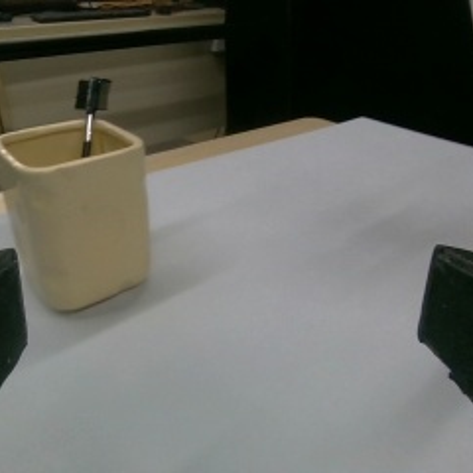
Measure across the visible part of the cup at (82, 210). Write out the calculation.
Real span ≈ 12.9 cm
Opposite edges: (62, 123), (103, 298)
Span in the image = √((103 - 62)² + (298 - 123)²) = 180 px
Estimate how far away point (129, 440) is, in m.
0.216
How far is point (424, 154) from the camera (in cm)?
53.8
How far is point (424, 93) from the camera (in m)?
1.078
